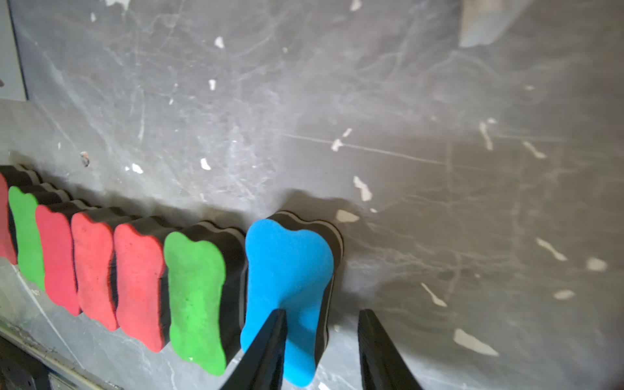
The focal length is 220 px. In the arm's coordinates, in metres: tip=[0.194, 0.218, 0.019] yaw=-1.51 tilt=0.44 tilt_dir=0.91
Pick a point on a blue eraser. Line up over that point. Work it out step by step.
Blue eraser: at (287, 263)
Where the gripper would land: (320, 321)
Offset right in the image ≈ -0.013 m
Offset up in the image ≈ 0.026 m
Image right, in the arm's axes = (cos(yaw), sin(yaw)) = (cos(-1.51), sin(-1.51)) = (0.061, -0.998)
Image up, in the arm's axes = (-sin(yaw), cos(yaw)) = (0.998, 0.061)
Move = offset right * image right + offset up * image up = -0.013 * (0.061, -0.998) + 0.026 * (0.998, 0.061) = (0.025, 0.015) m
Target = tip + move = (0.194, 0.218) + (0.025, 0.015) = (0.219, 0.233) m
Distance to move = sqrt(0.025^2 + 0.015^2) = 0.029 m
Lined up before moving (within 0.02 m)? 0.029 >= 0.02, so no
